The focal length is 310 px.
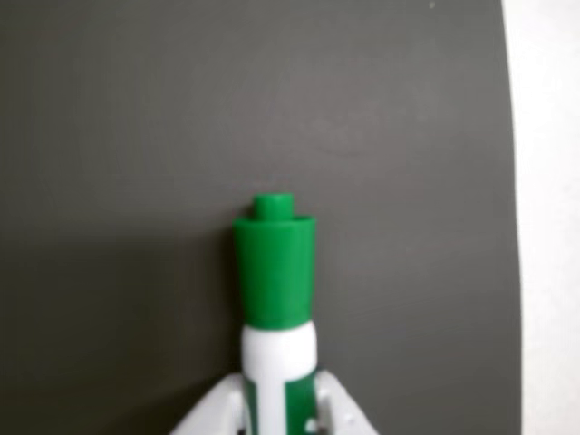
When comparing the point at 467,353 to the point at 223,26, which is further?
the point at 467,353

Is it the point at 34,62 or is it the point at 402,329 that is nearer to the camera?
the point at 34,62

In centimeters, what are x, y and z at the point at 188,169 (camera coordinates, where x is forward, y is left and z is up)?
(8.2, 2.6, 1.4)

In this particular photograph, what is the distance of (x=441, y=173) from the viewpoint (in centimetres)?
8.8

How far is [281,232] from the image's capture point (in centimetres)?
6.9

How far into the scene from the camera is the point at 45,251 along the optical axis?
83 millimetres

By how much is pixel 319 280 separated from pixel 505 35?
0.285ft

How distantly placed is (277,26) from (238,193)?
0.143 feet

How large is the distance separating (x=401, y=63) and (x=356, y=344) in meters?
0.08

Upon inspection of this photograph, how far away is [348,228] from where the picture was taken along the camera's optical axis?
0.292 ft

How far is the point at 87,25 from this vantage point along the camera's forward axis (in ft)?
0.25

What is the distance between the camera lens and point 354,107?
0.08m

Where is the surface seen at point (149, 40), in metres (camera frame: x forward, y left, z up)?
(0.077, 0.034, 0.044)

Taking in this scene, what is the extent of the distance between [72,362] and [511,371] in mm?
135

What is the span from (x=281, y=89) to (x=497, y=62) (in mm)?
62

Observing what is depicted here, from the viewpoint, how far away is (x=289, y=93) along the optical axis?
8.2 centimetres

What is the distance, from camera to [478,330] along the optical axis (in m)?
0.10

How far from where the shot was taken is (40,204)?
0.262ft

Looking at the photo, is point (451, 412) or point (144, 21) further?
point (451, 412)

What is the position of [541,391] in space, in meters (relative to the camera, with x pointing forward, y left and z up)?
(0.108, -0.088, -0.059)

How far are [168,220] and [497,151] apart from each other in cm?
9.3
